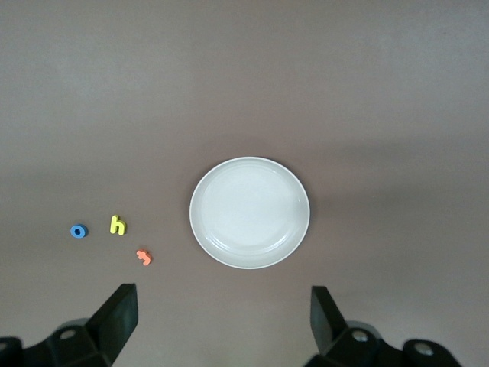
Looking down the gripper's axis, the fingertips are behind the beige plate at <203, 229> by 34.1 cm.
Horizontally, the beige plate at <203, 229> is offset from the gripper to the left.
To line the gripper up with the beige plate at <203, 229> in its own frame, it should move 5.9 cm to the left and 5.7 cm down.
